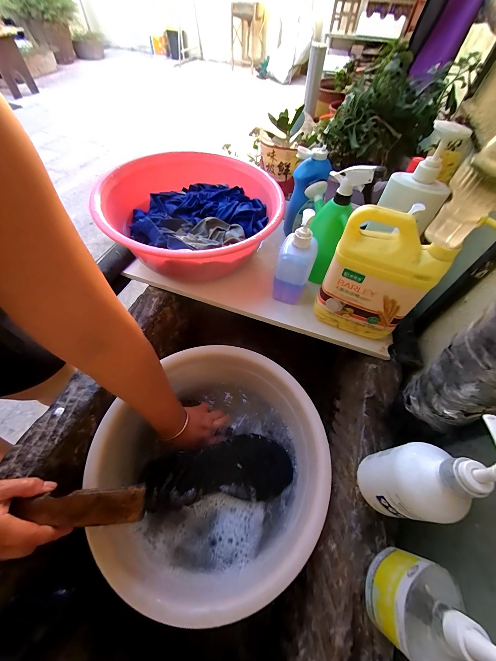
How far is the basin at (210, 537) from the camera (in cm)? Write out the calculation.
Opposite edges: (207, 345), (207, 628)
True size ≈ 49.7 cm
Size in pixels = 628 - 345 = 283 px
Focal length ≈ 250 px
Distance = focal length × true size / size in pixels = 250 × 49.7 / 283 = 43.9 cm
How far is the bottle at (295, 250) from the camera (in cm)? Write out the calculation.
Opposite edges: (312, 209), (281, 301)
True size ≈ 18.3 cm
Size in pixels = √((312 - 281)² + (301 - 209)²) = 97 px
Distance = focal length × true size / size in pixels = 250 × 18.3 / 97 = 47.2 cm
